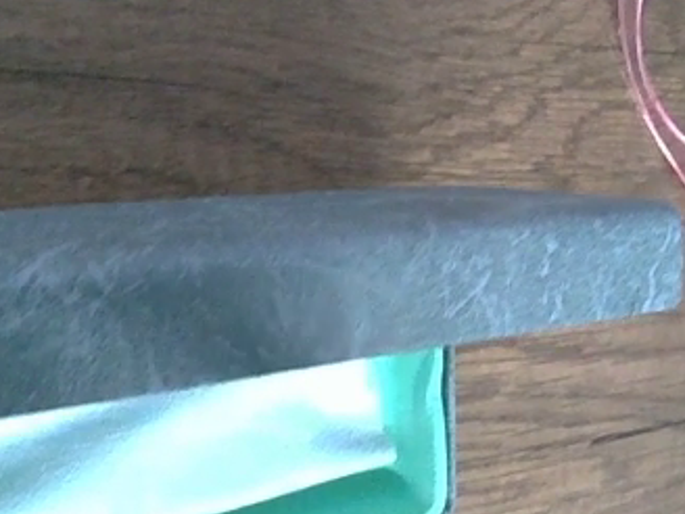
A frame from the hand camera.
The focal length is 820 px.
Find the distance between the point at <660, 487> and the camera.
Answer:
Around 26.0 centimeters.
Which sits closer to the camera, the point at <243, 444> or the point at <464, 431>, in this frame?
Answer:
The point at <243, 444>.
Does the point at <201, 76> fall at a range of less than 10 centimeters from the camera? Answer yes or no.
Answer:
No.
